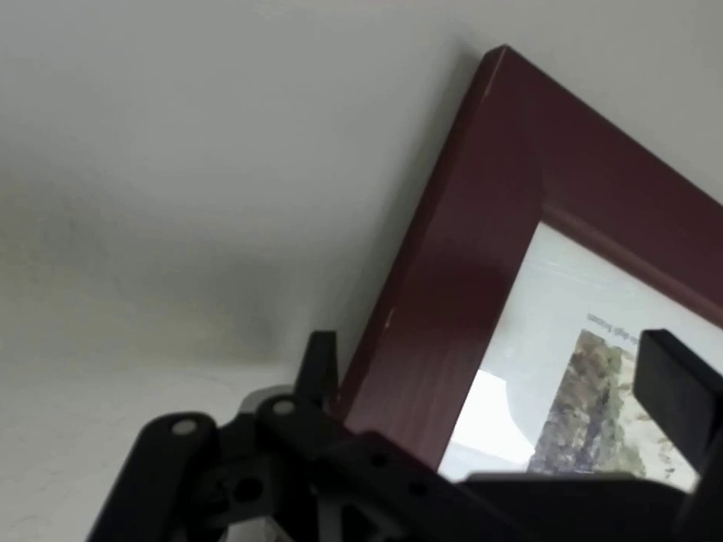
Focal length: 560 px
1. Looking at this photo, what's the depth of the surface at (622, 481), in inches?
~3.7 in
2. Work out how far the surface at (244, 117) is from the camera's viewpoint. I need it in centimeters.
~15.6 cm
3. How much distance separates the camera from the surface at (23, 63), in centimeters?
~13.8 cm
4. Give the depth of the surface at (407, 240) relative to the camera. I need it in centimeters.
~17.4 cm
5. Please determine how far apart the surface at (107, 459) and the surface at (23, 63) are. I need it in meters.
~0.104 m
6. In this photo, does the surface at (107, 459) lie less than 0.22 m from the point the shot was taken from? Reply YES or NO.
YES
